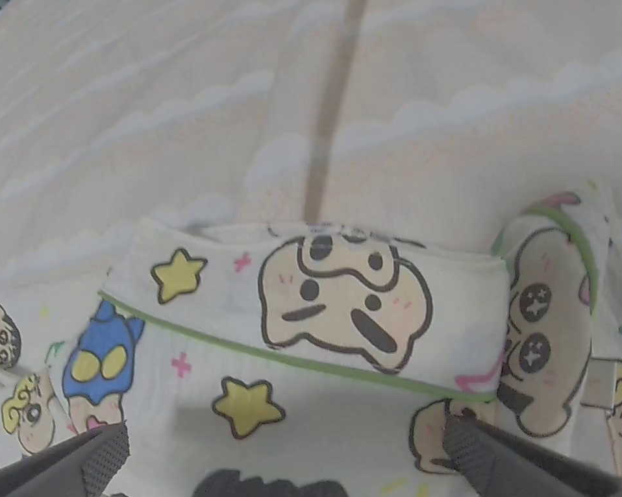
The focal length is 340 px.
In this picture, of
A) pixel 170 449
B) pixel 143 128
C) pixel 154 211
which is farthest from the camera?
pixel 143 128

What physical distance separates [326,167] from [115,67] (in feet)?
0.73

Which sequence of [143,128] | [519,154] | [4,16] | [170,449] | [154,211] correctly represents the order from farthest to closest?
[4,16], [143,128], [154,211], [519,154], [170,449]

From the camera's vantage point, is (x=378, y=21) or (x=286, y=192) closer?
(x=286, y=192)

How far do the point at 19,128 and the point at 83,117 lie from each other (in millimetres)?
128

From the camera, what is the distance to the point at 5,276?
0.18 meters

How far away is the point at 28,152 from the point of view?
0.23m

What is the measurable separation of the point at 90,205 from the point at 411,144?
0.18 m

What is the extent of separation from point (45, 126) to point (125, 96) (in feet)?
0.35

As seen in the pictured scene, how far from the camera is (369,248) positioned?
3.40 inches

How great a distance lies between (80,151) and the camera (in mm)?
203

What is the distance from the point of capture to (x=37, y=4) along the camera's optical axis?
0.50 metres

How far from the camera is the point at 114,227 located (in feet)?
0.55

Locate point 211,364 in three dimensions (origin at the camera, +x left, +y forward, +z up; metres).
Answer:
(0.028, 0.090, -0.033)

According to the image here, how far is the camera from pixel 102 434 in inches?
2.87

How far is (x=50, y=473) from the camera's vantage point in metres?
0.05

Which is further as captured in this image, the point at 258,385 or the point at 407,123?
the point at 407,123

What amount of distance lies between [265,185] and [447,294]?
0.09 m

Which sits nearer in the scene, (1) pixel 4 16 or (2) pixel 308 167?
(2) pixel 308 167

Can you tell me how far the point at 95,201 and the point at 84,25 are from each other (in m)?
0.31

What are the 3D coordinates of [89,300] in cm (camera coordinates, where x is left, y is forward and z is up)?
(11.5, 15.2, -2.7)

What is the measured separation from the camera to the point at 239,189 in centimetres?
15.1

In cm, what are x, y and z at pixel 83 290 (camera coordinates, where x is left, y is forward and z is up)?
(12.2, 15.5, -2.2)
